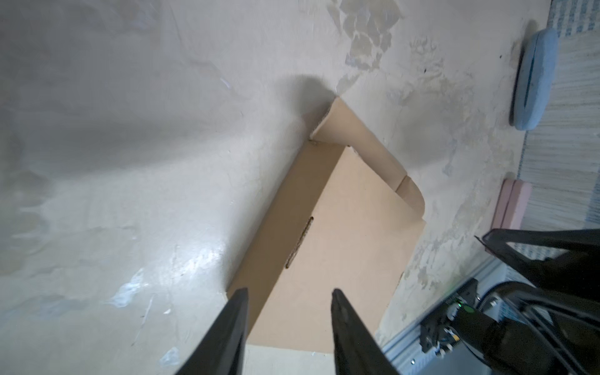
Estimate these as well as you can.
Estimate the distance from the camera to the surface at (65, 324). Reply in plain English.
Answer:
Roughly 13.9 cm from the viewpoint.
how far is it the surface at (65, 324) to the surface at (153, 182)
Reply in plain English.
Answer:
Roughly 10.4 cm in a straight line.
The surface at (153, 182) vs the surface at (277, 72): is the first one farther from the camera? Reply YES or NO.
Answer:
NO
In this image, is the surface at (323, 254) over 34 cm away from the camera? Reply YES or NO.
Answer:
NO
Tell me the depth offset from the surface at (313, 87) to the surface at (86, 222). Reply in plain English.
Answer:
Something like -5.9 cm.
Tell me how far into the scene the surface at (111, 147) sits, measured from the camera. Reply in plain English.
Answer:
About 13.3 cm from the camera.
